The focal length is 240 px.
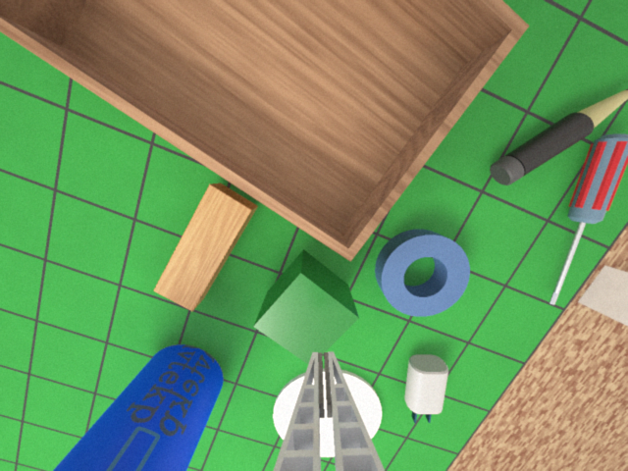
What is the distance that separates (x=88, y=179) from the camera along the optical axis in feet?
0.576

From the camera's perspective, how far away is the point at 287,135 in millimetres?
166

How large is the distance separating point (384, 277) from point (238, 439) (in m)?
0.220

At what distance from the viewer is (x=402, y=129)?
0.165m

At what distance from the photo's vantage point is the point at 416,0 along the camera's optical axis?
135mm

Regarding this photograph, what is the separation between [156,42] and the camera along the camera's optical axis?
0.500ft

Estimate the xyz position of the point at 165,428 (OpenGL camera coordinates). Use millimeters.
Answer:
(-90, -117, -146)

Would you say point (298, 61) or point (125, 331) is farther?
point (125, 331)

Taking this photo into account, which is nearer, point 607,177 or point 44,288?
point 607,177

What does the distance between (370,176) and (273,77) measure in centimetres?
9.2

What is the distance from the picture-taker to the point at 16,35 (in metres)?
0.117

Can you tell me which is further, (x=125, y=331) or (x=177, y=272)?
(x=125, y=331)

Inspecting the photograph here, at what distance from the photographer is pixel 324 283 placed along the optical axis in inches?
6.23

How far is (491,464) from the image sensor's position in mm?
1328

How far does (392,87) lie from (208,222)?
152mm

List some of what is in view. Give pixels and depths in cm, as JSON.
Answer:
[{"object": "can", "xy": [153, 416], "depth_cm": 14.7}, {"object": "plug", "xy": [426, 385], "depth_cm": 19.6}, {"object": "tray", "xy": [285, 88], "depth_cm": 15.9}, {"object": "marker", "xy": [553, 140], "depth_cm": 15.4}, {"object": "screwdriver", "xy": [595, 190], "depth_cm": 16.4}, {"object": "block", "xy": [307, 308], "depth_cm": 14.9}]

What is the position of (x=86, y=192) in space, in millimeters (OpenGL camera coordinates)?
(-168, 32, -178)

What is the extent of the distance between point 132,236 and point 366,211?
0.584 ft
